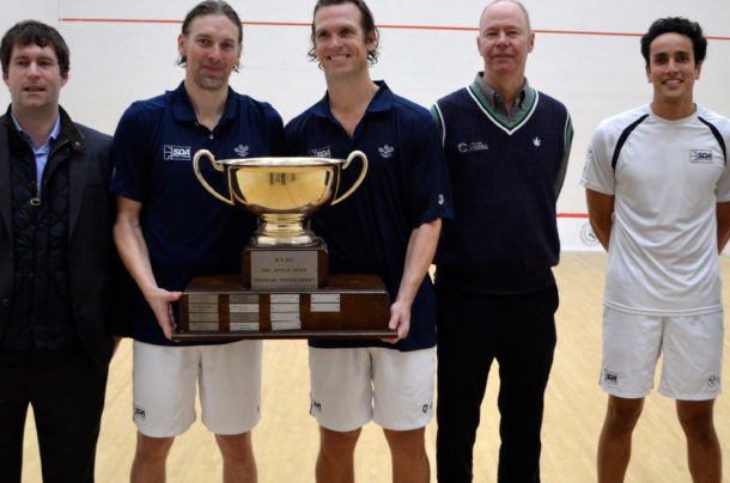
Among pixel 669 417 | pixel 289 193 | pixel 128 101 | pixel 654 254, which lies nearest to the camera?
pixel 289 193

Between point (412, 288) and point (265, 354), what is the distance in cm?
288

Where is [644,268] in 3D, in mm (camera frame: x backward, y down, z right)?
(-2305, 66, 685)

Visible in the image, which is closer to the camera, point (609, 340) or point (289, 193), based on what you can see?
point (289, 193)

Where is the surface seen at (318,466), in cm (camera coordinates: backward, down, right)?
(-227, 54, -11)

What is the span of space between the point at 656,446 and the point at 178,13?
5766mm

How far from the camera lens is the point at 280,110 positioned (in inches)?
310

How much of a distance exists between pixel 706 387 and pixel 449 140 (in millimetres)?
874

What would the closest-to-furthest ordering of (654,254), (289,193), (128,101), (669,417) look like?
(289,193), (654,254), (669,417), (128,101)

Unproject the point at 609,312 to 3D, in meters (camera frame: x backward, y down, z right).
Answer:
(-2.38, 0.18, 0.62)

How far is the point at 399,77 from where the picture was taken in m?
8.09

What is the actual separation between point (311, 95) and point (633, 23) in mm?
2761

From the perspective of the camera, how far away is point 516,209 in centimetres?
217

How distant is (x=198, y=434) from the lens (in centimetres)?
348

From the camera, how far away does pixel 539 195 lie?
2.19m

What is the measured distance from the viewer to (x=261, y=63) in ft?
26.1

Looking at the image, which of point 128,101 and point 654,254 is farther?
point 128,101

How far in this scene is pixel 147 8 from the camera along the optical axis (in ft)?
25.6

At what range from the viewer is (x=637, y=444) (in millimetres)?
3370

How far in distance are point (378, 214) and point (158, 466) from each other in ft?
2.54

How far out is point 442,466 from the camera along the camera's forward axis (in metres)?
2.28

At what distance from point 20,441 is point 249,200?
2.52 ft

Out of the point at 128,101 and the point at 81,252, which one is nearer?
the point at 81,252
